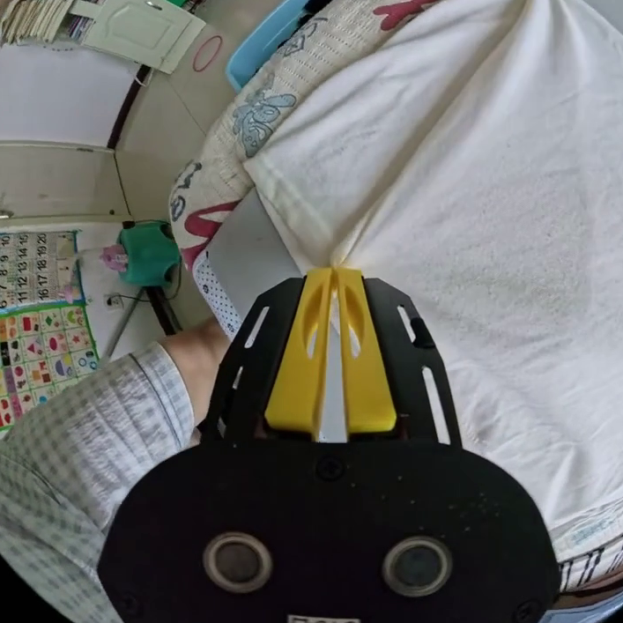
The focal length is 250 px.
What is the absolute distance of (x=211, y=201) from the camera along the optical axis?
28.5 cm

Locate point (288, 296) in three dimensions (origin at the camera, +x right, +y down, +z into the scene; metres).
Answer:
(-0.010, -0.006, 0.103)

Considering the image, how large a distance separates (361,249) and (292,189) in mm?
92

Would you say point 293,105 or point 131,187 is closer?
point 293,105

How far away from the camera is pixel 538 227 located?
126 mm

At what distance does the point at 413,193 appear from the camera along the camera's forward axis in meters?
0.163

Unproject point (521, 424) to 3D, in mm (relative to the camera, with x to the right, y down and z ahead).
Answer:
(188, 112, 167)

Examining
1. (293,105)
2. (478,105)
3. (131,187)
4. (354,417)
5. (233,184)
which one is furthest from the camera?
(131,187)

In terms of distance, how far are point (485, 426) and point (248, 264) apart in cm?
29.4

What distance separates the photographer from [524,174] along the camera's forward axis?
0.396 feet

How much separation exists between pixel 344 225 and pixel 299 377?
161 millimetres

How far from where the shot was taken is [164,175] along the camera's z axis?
1191mm

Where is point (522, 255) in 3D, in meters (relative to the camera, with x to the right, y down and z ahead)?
(0.154, -0.037, 0.137)

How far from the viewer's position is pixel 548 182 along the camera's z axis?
112 millimetres

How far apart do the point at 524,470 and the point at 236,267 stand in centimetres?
39.2

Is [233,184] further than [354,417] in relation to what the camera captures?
Yes

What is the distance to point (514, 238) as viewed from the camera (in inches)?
5.43

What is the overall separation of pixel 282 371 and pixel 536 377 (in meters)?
0.208

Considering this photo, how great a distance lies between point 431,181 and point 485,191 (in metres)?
0.043

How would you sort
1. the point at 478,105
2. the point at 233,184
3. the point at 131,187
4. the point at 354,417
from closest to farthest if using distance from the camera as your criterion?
the point at 354,417 < the point at 478,105 < the point at 233,184 < the point at 131,187

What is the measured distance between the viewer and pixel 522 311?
0.475 ft

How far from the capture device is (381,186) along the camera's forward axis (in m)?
0.180

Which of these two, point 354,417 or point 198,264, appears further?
point 198,264
